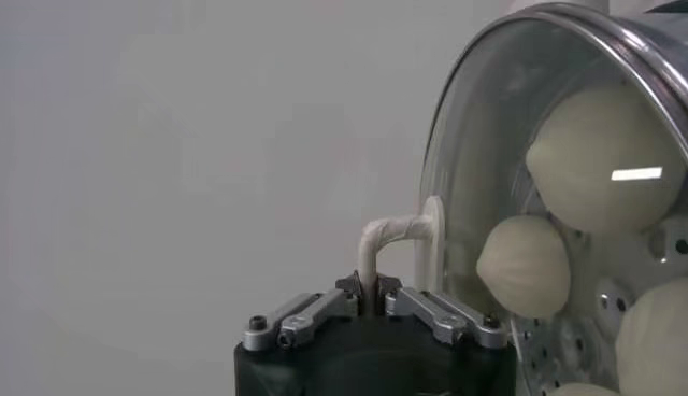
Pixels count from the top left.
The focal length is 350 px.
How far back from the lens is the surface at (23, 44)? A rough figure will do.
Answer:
About 54 centimeters.
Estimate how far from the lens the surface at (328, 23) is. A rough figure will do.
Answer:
Maybe 57 centimeters.
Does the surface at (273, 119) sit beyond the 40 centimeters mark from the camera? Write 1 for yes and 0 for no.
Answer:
1
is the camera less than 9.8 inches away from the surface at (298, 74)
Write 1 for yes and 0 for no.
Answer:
0
